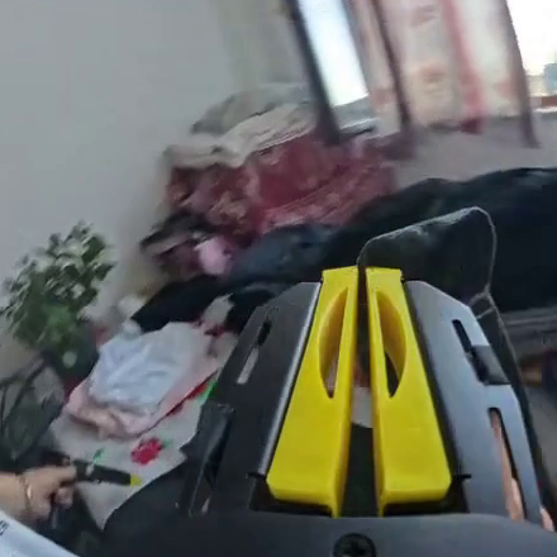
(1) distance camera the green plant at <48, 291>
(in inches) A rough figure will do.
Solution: 42 in.
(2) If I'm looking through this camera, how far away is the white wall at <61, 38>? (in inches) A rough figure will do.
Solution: 51 in.
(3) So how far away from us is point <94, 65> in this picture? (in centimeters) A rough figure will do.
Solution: 143 cm.
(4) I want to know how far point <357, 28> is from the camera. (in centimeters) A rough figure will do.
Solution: 160 cm.
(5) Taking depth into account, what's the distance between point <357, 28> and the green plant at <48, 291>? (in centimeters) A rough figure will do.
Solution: 188 cm.
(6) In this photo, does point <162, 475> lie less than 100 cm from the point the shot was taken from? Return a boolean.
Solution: True
